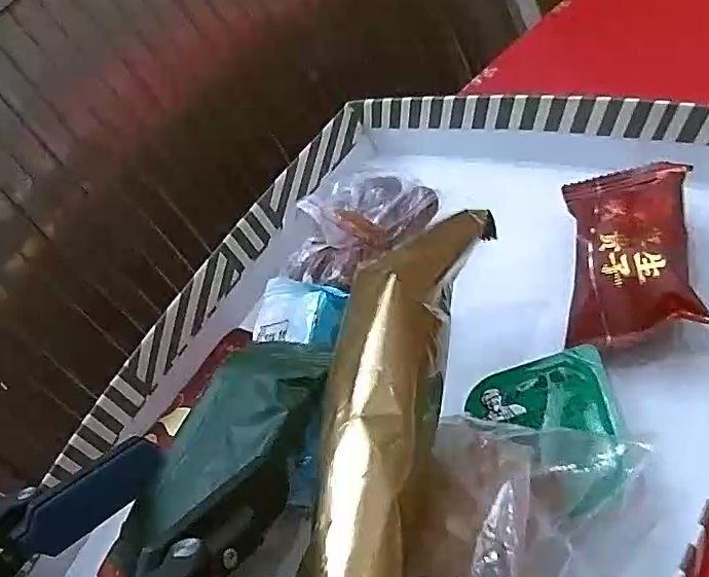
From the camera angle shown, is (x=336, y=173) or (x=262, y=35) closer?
(x=336, y=173)

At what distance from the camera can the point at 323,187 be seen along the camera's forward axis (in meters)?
0.318

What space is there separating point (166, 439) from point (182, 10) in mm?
367

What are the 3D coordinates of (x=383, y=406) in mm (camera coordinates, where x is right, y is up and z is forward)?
(6, -24, 130)

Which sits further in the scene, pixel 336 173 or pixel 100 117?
pixel 100 117

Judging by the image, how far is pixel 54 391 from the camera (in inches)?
17.98

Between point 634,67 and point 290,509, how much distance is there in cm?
29.5

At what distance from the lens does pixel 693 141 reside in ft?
0.710

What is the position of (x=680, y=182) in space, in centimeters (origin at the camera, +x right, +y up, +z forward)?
(11.2, 4.2, 19.9)

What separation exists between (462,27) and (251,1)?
26.2cm

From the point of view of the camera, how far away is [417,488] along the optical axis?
123 mm

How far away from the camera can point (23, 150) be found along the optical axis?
409 millimetres

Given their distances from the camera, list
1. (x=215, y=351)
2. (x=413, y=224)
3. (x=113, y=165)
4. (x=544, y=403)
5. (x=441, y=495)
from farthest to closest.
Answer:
(x=113, y=165)
(x=215, y=351)
(x=413, y=224)
(x=544, y=403)
(x=441, y=495)

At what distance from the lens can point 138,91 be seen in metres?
0.458

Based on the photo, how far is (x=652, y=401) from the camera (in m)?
0.175

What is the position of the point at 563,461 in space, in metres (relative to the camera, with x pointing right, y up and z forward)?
(0.053, -0.042, 0.149)

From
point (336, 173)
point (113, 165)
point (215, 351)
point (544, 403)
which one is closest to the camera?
point (544, 403)

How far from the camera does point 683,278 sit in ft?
0.572

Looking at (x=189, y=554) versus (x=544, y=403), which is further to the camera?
(x=544, y=403)

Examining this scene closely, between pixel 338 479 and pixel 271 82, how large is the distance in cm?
47.2

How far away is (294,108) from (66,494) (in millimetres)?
444

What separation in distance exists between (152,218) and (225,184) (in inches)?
2.79

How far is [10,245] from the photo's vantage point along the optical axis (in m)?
0.417
